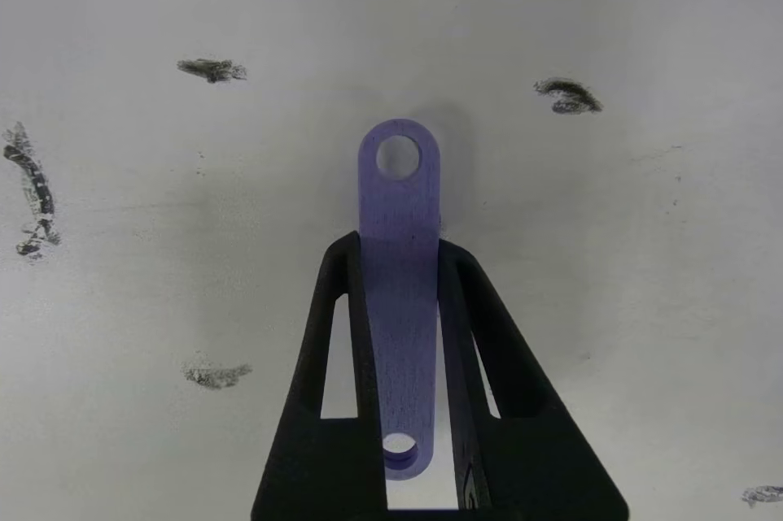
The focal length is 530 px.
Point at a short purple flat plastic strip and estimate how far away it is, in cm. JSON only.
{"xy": [399, 223], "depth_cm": 11.6}
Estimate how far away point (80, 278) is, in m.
0.136
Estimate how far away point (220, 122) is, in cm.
12.8
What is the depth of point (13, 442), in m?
0.147
